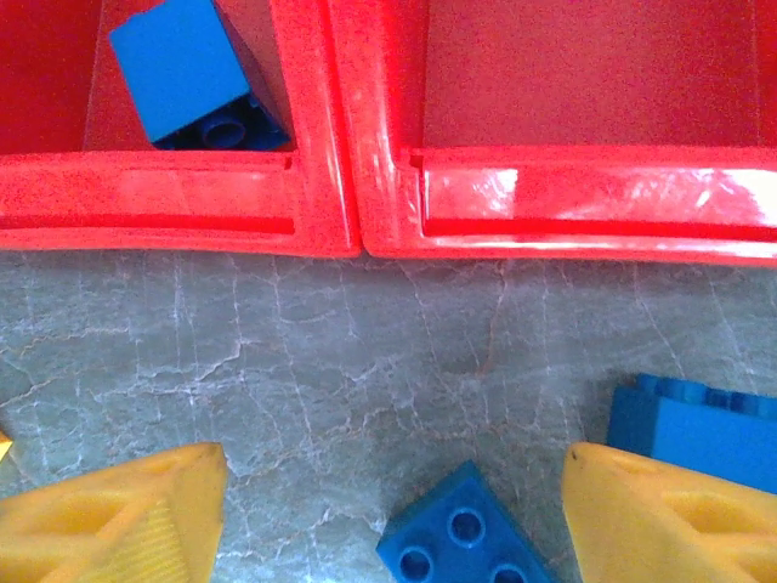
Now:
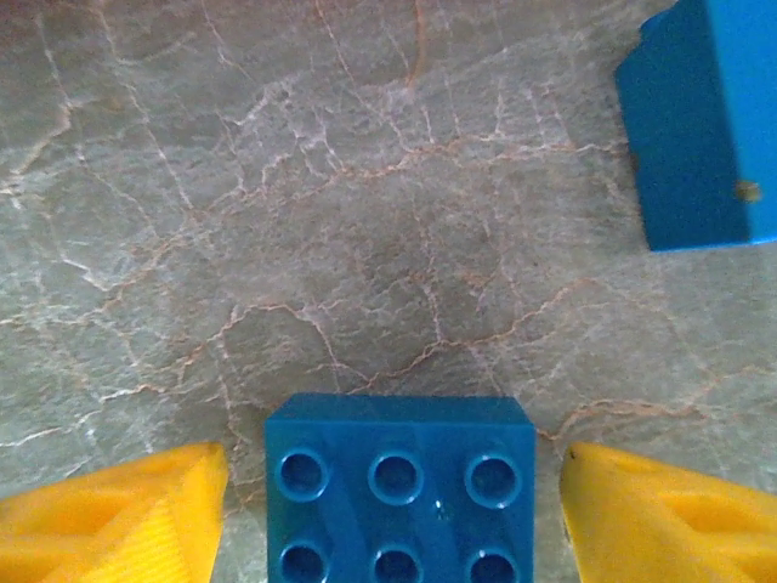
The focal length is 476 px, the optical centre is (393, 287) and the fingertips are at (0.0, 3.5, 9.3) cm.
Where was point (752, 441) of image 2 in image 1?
out of view
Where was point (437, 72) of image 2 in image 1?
[498, 373]
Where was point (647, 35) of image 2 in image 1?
[645, 386]
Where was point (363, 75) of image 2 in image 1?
[446, 365]
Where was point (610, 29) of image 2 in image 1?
[624, 368]
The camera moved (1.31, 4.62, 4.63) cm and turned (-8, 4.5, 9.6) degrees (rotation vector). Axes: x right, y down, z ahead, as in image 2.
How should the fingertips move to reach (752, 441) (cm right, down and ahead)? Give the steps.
Match in image 1: out of view, so can't triangulate
Depth ≈ 9.7 cm
Right of the camera = (x - centre x) * depth / focal length = (752 - 393) * 9.7 / 476 = 7.3 cm
Down from the camera = (y - centre y) * depth / focal length = (441 - 287) * 9.7 / 476 = 3.1 cm
Offset = (right, down, depth) - fingertips = (7.3, 3.1, 9.7) - (0.0, 3.5, 9.3) = (7.3, -0.4, 0.4) cm
Would closing now pinch that exact spot? no
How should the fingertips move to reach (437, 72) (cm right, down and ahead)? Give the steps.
Match in image 1: (498, 373)
Lens distortion: small
Without the rotation = (498, 373) rotated by (8, -4.5, -9.6) degrees = (465, 290)
Disparity in y = 290 - 72 = 218 px
Pixels from centre = 290 - 287 = 3 px
Depth = (focal length * move down - pixels from centre * move ahead) / disparity = (476 * 4.62 - 3 * 4.63) / 218 = (2199.12 - 13.89) / 218 = 2185.23 / 218 = 10.0 cm
Right of the camera = (x - centre x) * depth / focal length = (437 - 393) * 10.0 / 476 = 0.9 cm
Down from the camera = (y - centre y) * depth / focal length = (72 - 287) * 10.0 / 476 = -4.5 cm
Offset = (right, down, depth) - fingertips = (0.9, -4.5, 10.0) - (0.0, 3.5, 9.3) = (0.9, -8.0, 0.7) cm
Would closing now pinch that exact spot? no
